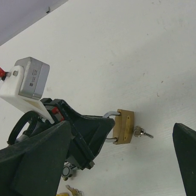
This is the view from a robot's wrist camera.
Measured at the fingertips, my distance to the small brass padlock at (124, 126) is 20.9 cm.
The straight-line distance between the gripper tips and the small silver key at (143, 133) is 23.7 cm.
